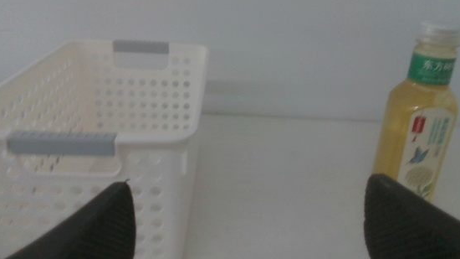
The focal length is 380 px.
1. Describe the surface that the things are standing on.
They are standing on a plain, light grey surface.
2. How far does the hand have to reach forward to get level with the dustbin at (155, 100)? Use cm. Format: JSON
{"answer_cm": 41.1}
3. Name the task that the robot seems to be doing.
possibly putting an item in a basket
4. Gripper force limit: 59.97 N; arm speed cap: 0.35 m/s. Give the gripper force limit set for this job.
59.97 N
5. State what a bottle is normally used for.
holding liquids
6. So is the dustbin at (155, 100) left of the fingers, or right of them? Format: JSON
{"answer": "left"}
